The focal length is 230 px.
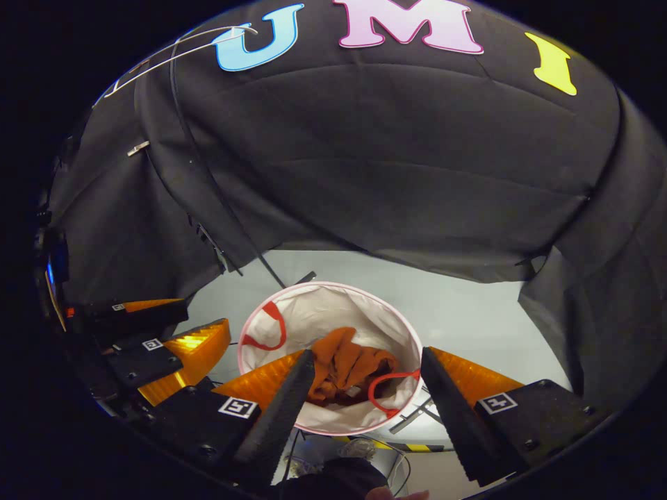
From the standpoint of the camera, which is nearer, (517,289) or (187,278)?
(517,289)

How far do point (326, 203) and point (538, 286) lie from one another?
1.067 meters

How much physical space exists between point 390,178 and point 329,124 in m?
0.265

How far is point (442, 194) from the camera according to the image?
630 millimetres

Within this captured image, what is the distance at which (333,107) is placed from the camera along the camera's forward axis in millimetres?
484

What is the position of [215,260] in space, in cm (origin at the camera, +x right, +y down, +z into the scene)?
(-76.9, 6.7, 128.6)

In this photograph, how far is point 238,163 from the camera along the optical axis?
0.750 meters

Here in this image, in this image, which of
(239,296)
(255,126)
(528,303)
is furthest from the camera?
(239,296)

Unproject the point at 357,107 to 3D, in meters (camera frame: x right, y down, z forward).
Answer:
(0.046, -0.425, 0.467)

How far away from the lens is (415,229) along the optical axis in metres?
0.794

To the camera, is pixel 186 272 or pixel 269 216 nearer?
pixel 269 216

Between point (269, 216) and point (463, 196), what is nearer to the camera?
point (463, 196)

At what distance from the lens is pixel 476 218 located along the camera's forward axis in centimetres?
66.9

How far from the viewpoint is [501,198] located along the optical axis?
1.848ft

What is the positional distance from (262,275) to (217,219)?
41.4 cm

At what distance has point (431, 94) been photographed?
0.378 meters

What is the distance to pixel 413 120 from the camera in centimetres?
45.8

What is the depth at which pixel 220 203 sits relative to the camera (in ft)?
3.046

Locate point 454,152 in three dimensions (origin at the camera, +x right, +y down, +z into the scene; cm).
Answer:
(32.3, -31.5, 49.5)

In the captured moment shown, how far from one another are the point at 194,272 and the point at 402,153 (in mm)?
1435

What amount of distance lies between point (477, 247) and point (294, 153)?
0.828 meters

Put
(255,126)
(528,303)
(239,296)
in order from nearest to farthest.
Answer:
1. (255,126)
2. (528,303)
3. (239,296)

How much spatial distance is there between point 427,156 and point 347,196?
315 mm
